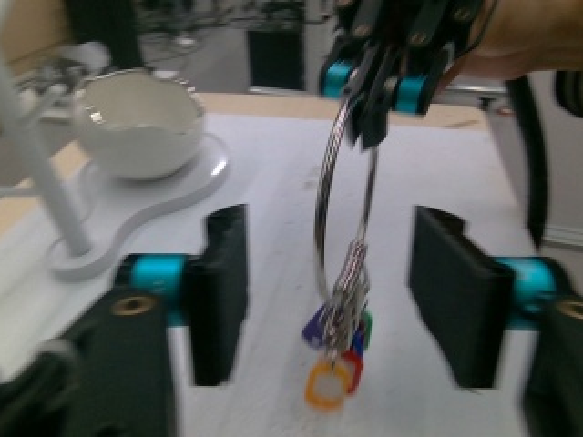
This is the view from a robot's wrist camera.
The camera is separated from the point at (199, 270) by 0.084 metres.
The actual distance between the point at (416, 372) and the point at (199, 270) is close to 0.231 metres.
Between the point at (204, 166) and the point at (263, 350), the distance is 0.240 metres.
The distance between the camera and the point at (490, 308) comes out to 0.072 metres.
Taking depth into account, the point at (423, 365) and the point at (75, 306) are 0.273 metres apart.
